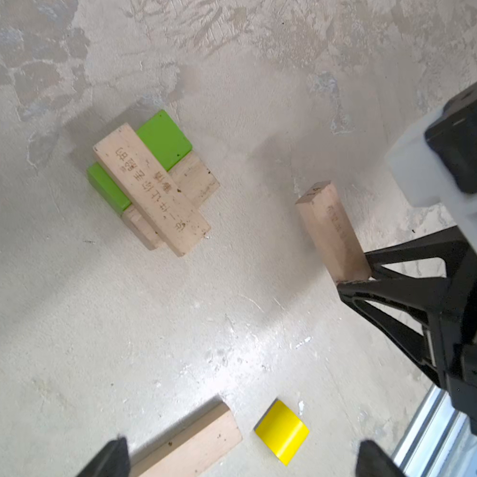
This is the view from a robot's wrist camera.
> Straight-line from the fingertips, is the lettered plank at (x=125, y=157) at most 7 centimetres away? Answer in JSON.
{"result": false}
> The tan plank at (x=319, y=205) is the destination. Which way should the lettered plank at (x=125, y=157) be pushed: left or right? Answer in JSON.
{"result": "right"}
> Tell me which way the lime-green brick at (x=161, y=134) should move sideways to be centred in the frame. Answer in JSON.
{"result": "right"}
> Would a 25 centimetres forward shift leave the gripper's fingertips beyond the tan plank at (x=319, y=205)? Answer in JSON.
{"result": true}
